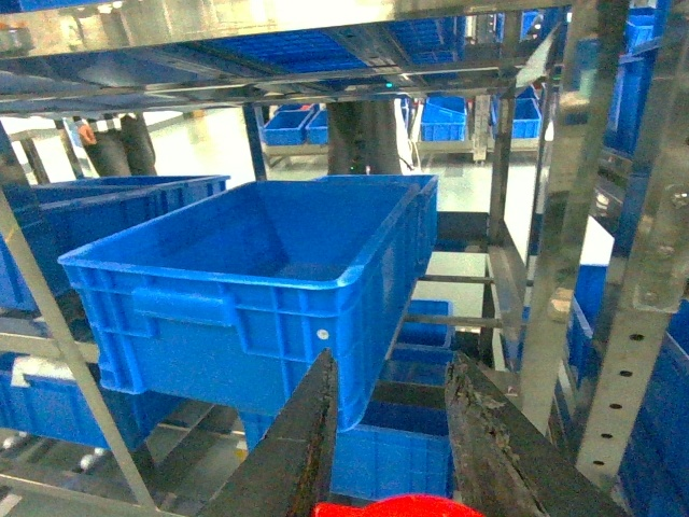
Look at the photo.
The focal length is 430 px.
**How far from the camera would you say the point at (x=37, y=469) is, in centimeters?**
94.7 cm from the camera.

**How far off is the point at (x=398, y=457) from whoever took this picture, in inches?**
Somewhere near 30.9 in.

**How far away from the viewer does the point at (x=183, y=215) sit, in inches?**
25.3 in, roughly.

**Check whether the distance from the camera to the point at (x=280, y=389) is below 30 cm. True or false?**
false

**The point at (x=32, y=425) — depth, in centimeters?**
102.0 cm, roughly.

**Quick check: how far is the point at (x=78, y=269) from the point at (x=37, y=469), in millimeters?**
Straight line: 768 mm.

